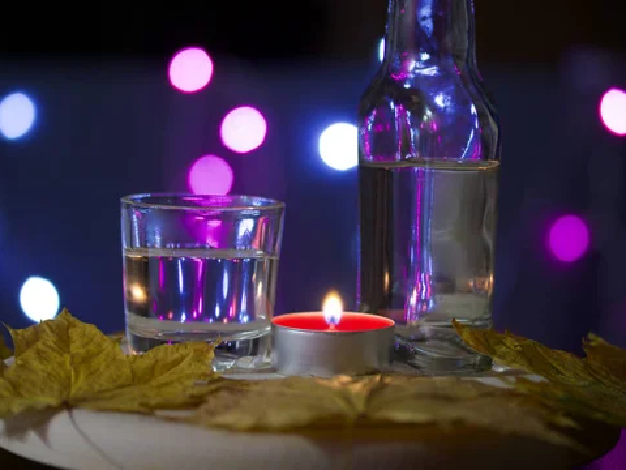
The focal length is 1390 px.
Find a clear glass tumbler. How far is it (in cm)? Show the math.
Pixel: (201, 272)
Edges: (150, 195), (262, 366)
Size in the image = √((262 - 150)² + (366 - 195)²) = 204 px
Physical size ≈ 6.7 cm
Distance = focal length × physical size / size in the image = 1390 × 6.7 / 204 = 45.7 cm
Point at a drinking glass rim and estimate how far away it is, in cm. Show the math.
Pixel: (181, 206)
Edges: (120, 199), (283, 204)
Size in the image = √((283 - 120)² + (204 - 199)²) = 163 px
Physical size ≈ 5.5 cm
Distance = focal length × physical size / size in the image = 1390 × 5.5 / 163 = 46.9 cm
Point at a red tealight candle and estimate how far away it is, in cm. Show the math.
Pixel: (331, 341)
Edges: (274, 342), (393, 340)
Size in the image = √((393 - 274)² + (342 - 340)²) = 119 px
Physical size ≈ 3.7 cm
Distance = focal length × physical size / size in the image = 1390 × 3.7 / 119 = 43.2 cm
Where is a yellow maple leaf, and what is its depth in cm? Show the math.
Pixel: (391, 410)
Edges: (204, 402), (614, 430)
Size in the image = √((614 - 204)² + (430 - 402)²) = 411 px
Physical size ≈ 10.8 cm
Distance = focal length × physical size / size in the image = 1390 × 10.8 / 411 = 36.5 cm
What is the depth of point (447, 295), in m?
0.468
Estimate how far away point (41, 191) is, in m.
0.708
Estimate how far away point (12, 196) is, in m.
0.710
